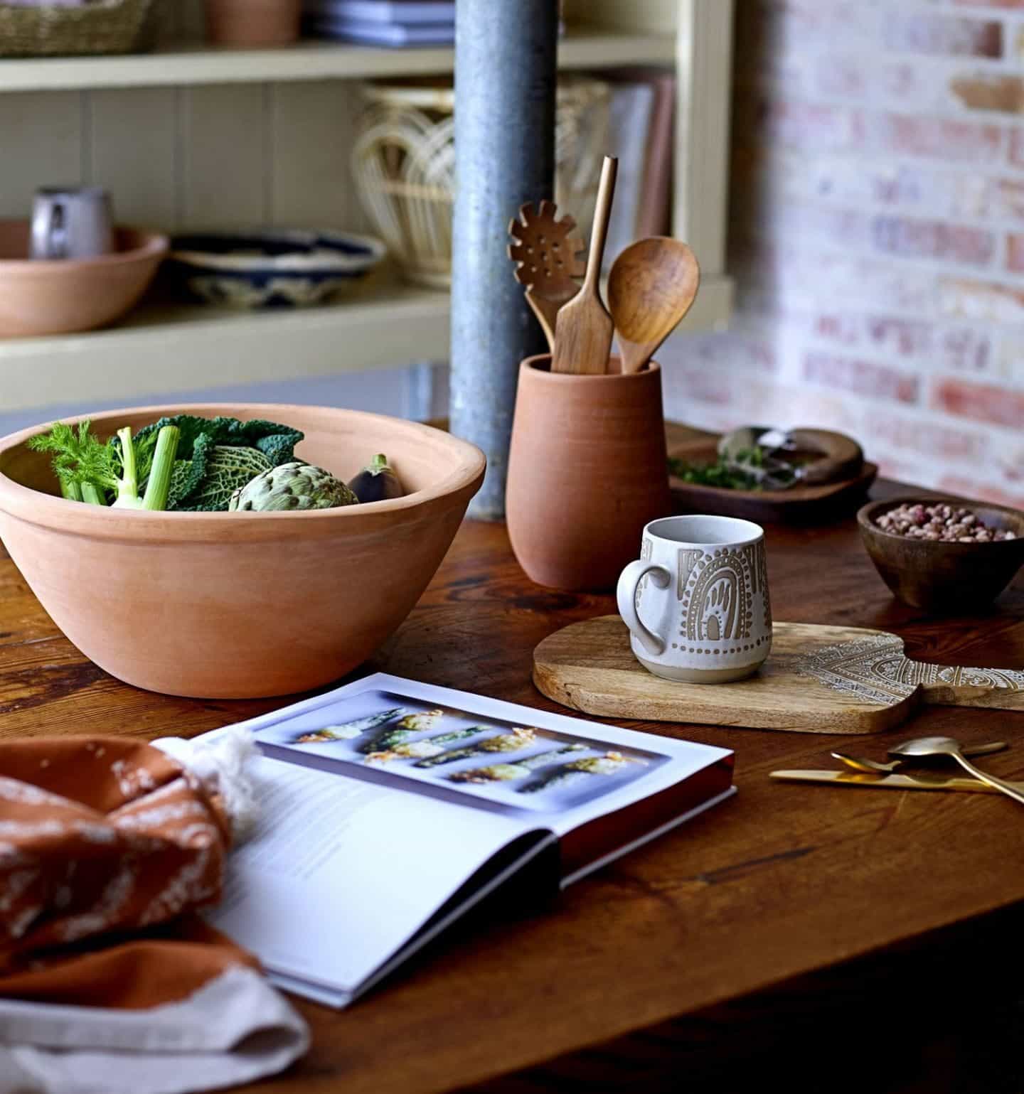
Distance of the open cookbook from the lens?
4.9 feet
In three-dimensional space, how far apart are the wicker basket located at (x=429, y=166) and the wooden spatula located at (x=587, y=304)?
4.4 feet
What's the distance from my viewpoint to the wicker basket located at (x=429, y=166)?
10.5 feet
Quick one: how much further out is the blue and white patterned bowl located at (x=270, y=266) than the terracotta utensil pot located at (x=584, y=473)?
4.0 feet
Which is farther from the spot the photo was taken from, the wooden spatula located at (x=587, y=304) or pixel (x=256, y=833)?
The wooden spatula located at (x=587, y=304)
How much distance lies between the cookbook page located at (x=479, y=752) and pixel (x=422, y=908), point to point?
0.6 feet
